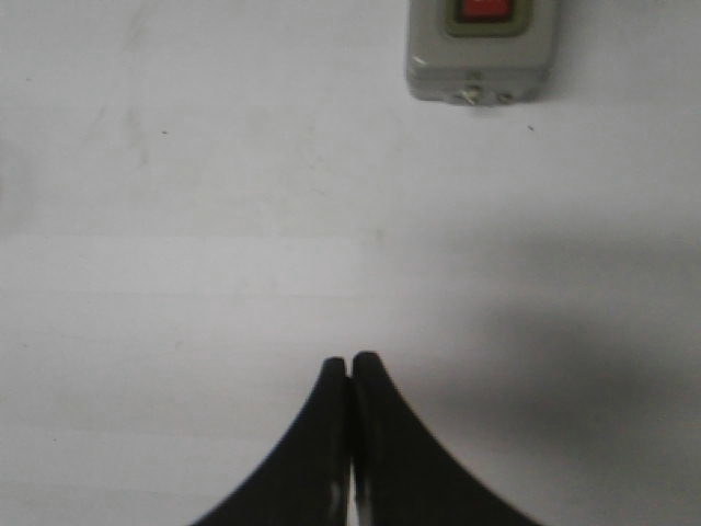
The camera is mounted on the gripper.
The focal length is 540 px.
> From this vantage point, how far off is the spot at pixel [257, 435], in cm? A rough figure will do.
28 cm
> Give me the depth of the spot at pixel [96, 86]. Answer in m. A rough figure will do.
0.28 m
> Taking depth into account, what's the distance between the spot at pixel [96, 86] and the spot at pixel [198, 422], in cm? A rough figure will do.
18 cm
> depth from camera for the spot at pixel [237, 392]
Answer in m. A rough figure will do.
0.28 m
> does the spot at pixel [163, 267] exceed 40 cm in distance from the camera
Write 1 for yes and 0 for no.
0
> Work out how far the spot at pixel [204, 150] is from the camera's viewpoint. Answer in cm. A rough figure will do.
28 cm
